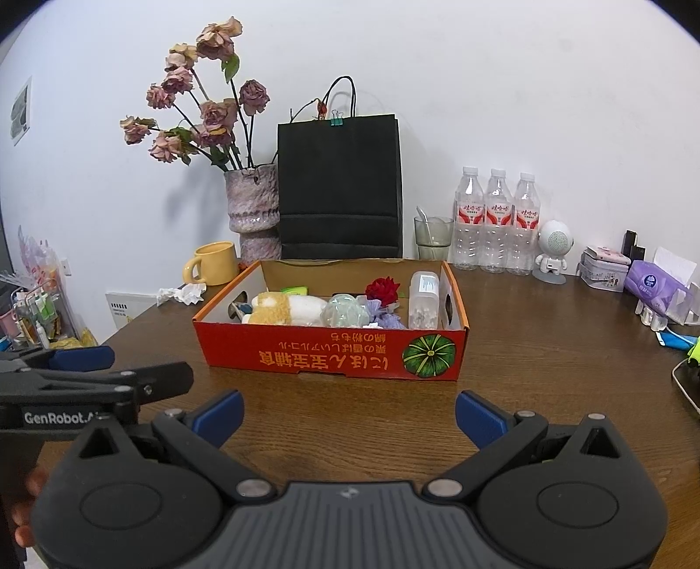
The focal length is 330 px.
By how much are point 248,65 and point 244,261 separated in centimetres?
51.2

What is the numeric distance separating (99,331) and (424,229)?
62.09 inches

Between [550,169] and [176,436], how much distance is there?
773 mm

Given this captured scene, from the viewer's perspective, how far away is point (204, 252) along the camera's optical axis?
691 millimetres

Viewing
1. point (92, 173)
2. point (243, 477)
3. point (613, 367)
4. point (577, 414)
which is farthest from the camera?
point (92, 173)

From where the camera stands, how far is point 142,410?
328 millimetres

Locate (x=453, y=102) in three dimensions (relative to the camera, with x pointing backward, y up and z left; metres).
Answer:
(-0.559, 0.450, -0.216)

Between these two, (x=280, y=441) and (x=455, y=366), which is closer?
(x=280, y=441)

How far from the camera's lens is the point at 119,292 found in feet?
3.584

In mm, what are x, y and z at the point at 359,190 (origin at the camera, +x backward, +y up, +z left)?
(-600, 242, -15)

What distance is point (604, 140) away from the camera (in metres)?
0.484

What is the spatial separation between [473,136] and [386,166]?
22.1 cm

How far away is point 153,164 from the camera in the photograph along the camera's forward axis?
0.799 m

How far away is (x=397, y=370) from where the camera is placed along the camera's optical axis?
36.1cm

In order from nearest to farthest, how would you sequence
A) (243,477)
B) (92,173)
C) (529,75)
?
(243,477)
(529,75)
(92,173)

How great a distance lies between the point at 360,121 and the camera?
21.24 inches

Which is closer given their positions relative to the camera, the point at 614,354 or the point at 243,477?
the point at 243,477

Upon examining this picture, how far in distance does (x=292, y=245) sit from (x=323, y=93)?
0.364 meters

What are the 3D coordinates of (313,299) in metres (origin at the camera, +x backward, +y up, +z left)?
(-0.460, 0.022, 0.055)

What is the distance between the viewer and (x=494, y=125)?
55.9cm

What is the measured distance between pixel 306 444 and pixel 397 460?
8.7cm

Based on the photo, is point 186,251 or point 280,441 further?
point 186,251

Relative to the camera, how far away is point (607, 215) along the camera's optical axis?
22.14 inches
